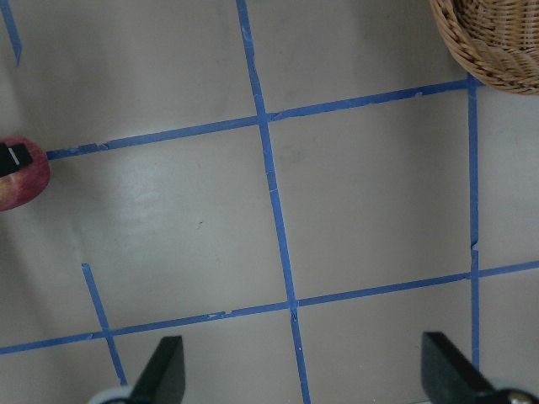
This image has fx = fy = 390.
I want to point straight at the apple seen at (25, 172). In my camera view, up or down?
Answer: Up.
gripper pushed 100 millimetres where it points... still short of the apple seen at (25, 172)?
Answer: Yes.
Does the apple seen at (25, 172) lie left or right of the jaws?
Answer: Left.
